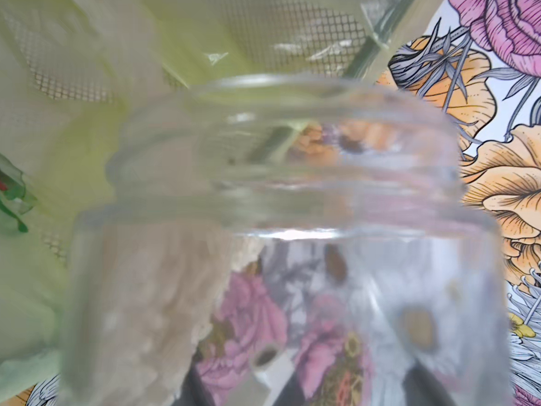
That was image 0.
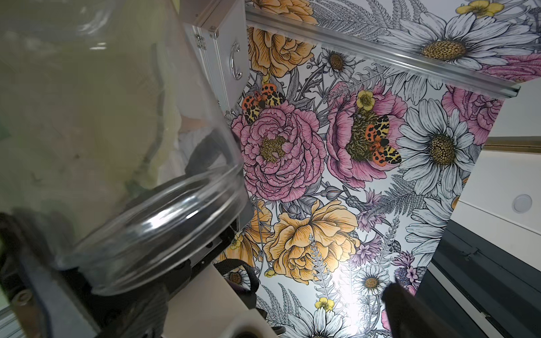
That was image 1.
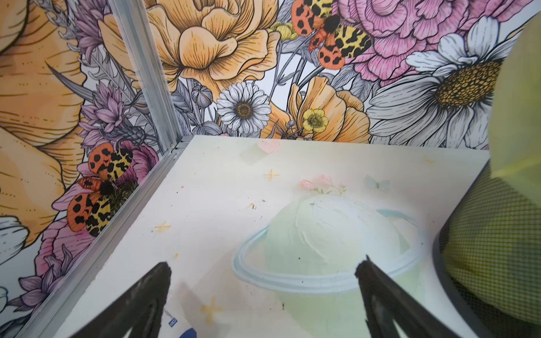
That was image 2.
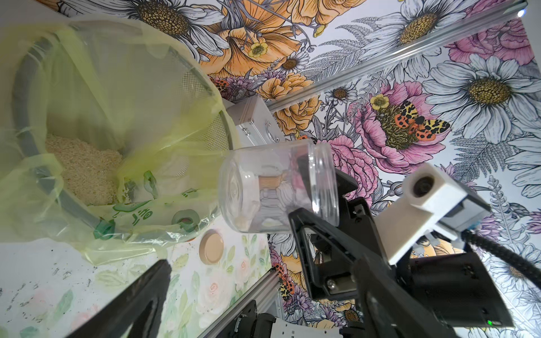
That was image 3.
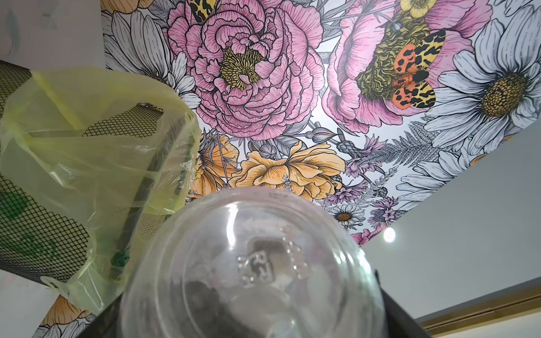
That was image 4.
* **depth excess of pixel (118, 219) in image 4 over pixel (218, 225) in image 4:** 9.2 cm
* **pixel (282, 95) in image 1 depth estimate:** 78.3 cm
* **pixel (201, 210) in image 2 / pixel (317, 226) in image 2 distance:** 17.5 cm
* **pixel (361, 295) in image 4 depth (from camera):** 7.6 cm
